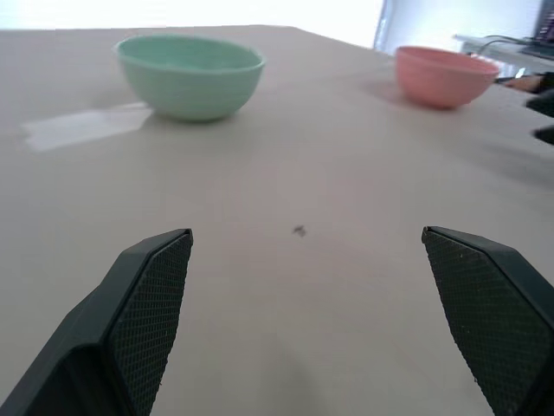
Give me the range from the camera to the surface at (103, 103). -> Around 13.6 inches.
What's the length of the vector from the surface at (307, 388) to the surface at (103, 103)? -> Roughly 13.2 inches in a straight line.
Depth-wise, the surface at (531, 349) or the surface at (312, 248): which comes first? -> The surface at (531, 349) is closer to the camera.
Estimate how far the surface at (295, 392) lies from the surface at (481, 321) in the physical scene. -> I get 3.2 inches.
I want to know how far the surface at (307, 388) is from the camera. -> Looks like 5.2 inches.
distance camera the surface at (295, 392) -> The camera is 5.1 inches from the surface at (295, 392).
